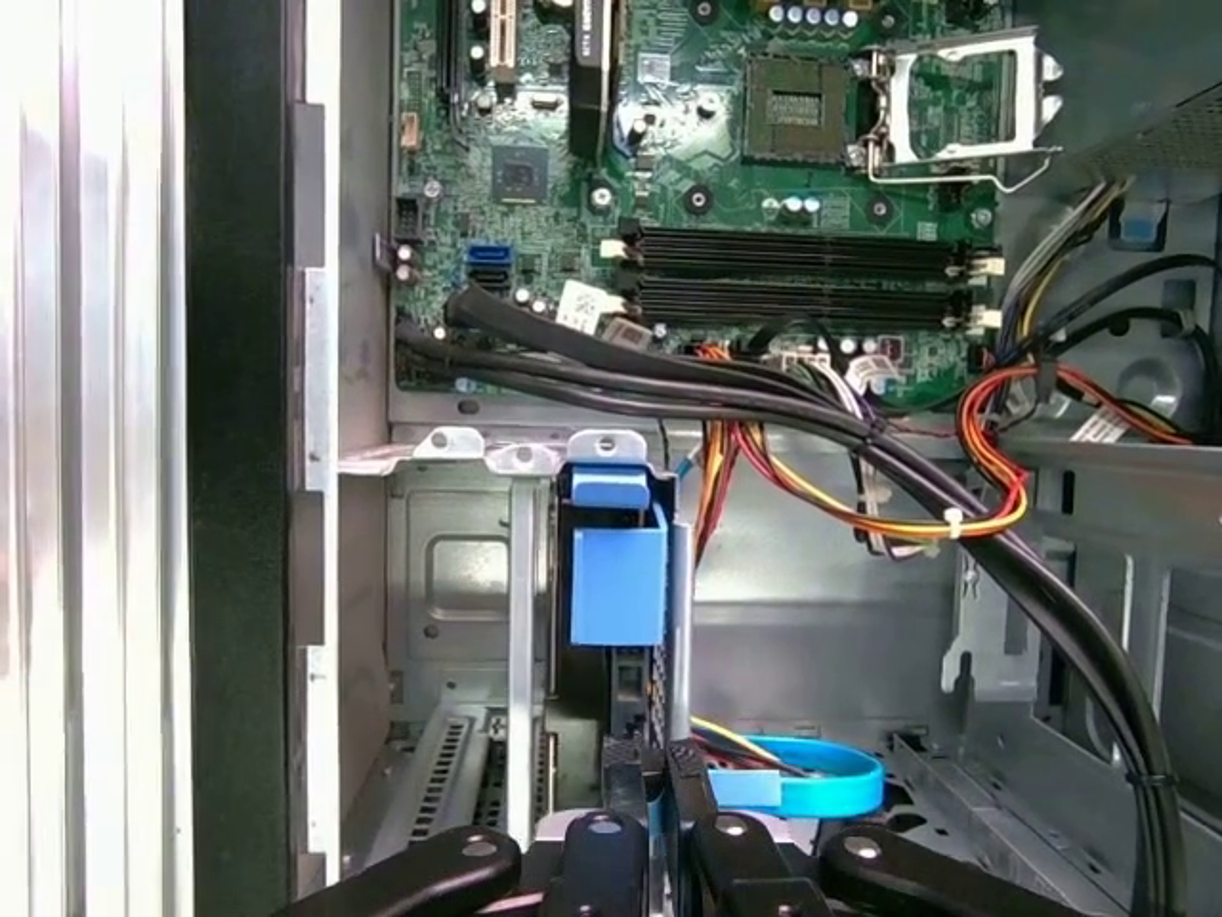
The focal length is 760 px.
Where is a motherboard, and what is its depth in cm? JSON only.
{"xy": [634, 167], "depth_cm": 29.8}
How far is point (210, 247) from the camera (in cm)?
14.1
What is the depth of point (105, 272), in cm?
30.4
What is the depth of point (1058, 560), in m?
0.33
